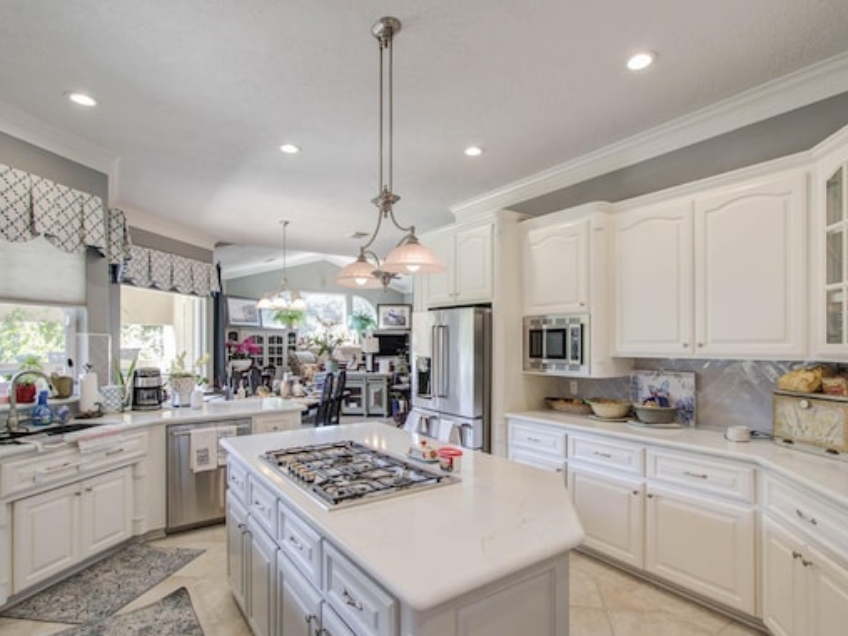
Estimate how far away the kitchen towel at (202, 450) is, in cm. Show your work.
Endpoints: (204, 428), (203, 471)
Real size ≈ 32.8 cm
Apparent size = √((204 − 203)² + (471 − 428)²) = 43 px
Focal length ≈ 450 px
Depth = focal length × real size / apparent size = 450 × 32.8 / 43 = 343.3 cm
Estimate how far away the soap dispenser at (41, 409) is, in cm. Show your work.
Endpoints: (42, 389), (42, 425)
Real size ≈ 22.8 cm
Apparent size = 425 − 389 = 36 px
Depth = focal length × real size / apparent size = 450 × 22.8 / 36 = 285.0 cm
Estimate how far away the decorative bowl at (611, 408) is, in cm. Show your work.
Endpoints: (586, 403), (631, 406)
Real size ≈ 30.1 cm
Apparent size = √((631 − 586)² + (406 − 403)²) = 45 px
Depth = focal length × real size / apparent size = 450 × 30.1 / 45 = 301.0 cm
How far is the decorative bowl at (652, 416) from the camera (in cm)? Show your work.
Endpoints: (634, 413), (677, 416)
Real size ≈ 26.9 cm
Apparent size = √((677 − 634)² + (416 − 413)²) = 43 px
Depth = focal length × real size / apparent size = 450 × 26.9 / 43 = 281.5 cm
